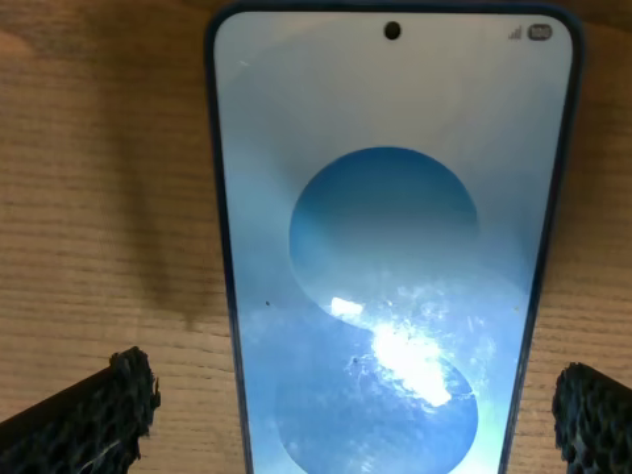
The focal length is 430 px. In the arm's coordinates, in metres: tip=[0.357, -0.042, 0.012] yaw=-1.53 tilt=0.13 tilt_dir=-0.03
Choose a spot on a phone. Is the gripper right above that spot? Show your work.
Phone: pixel (393, 107)
Spot straight below the gripper: (349, 352)
Offset right in the picture: about 0.009 m
Offset up in the picture: about 0.060 m
Picture right, in the arm's axes = (cos(yaw), sin(yaw)) = (cos(-1.53), sin(-1.53)) = (0.041, -0.999)
Picture up, in the arm's axes = (-sin(yaw), cos(yaw)) = (0.999, 0.041)
Move = offset right * picture right + offset up * picture up = 0.009 * (0.041, -0.999) + 0.060 * (0.999, 0.041) = (0.060, -0.007) m
New position = tip + move = (0.357, -0.042) + (0.060, -0.007) = (0.417, -0.049) m
Distance to move = sqrt(0.060^2 + (-0.007)^2) = 0.060 m
Lined up (within 0.02 m)? 0.060 >= 0.02, so no
